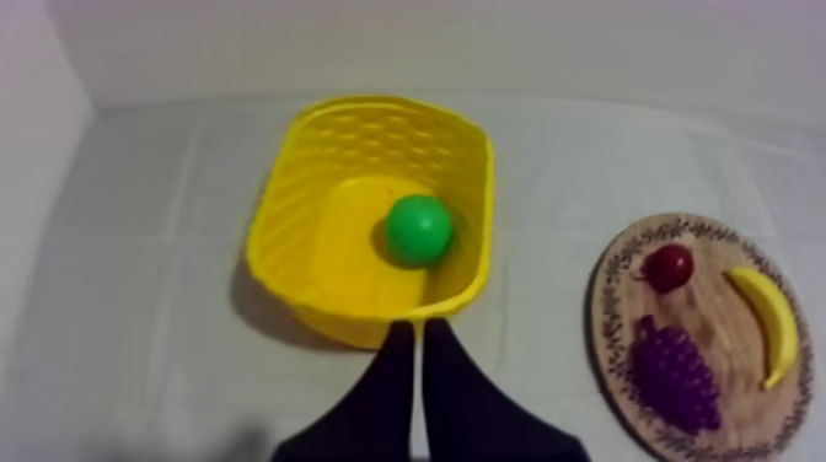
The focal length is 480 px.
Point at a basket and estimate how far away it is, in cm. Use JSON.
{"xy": [277, 235], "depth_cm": 40.6}
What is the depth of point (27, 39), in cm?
42.1
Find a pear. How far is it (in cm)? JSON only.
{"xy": [418, 229], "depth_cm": 45.1}
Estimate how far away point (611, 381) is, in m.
0.42
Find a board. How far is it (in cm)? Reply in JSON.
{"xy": [620, 307], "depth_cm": 46.6}
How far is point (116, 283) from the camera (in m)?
0.46
